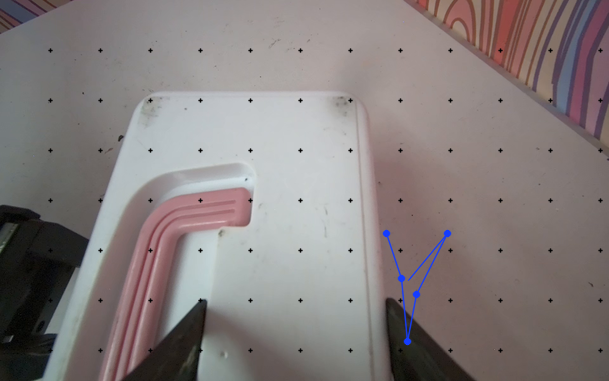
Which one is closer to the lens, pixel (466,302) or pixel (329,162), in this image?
pixel (329,162)
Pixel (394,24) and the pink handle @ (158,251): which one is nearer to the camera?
the pink handle @ (158,251)
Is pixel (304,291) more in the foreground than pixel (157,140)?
yes
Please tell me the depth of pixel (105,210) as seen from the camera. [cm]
9.8 cm
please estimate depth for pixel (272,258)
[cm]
8.7 cm
